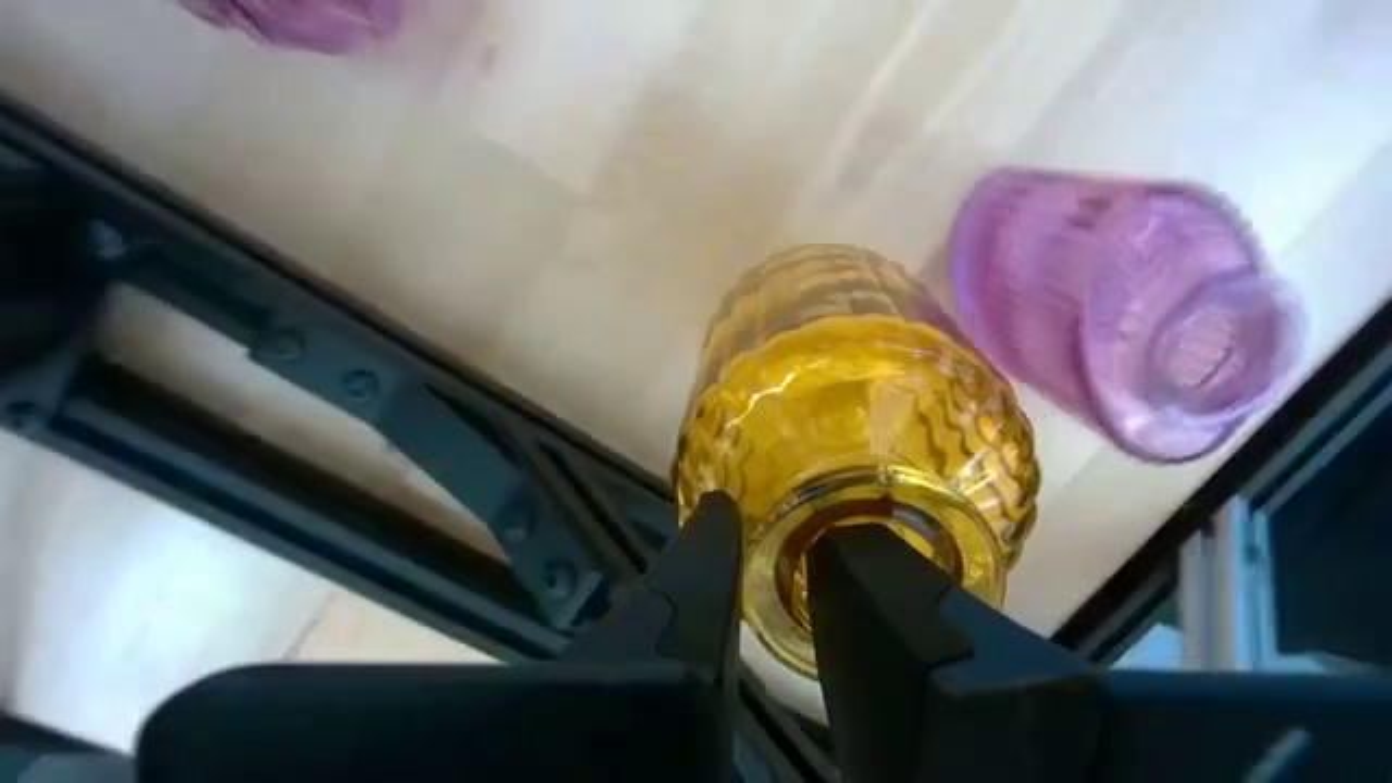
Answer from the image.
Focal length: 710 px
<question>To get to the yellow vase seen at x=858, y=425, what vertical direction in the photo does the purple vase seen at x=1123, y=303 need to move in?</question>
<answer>Down</answer>
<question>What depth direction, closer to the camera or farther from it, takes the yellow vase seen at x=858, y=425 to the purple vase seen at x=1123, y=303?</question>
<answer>Farther</answer>
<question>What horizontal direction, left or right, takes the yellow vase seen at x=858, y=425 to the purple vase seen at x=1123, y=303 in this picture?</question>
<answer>Right</answer>
